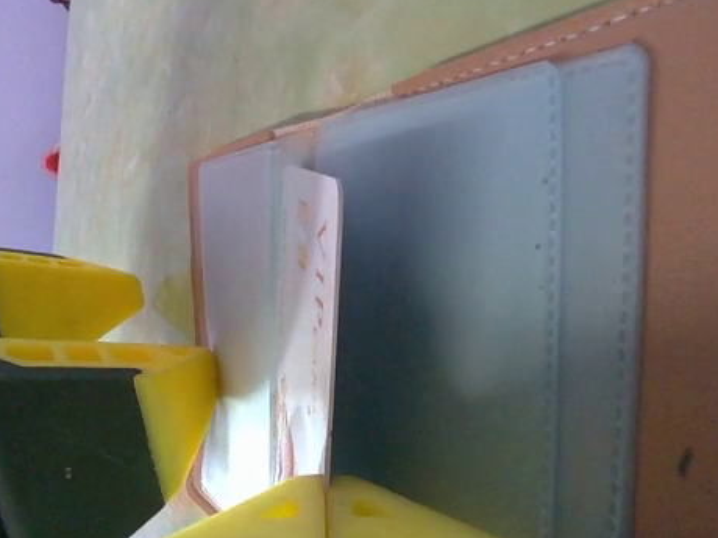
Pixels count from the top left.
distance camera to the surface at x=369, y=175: 5 in
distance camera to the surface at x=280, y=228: 6 in
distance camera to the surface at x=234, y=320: 6 in
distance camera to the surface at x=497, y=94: 4 in
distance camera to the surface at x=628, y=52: 3 in
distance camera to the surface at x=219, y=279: 7 in
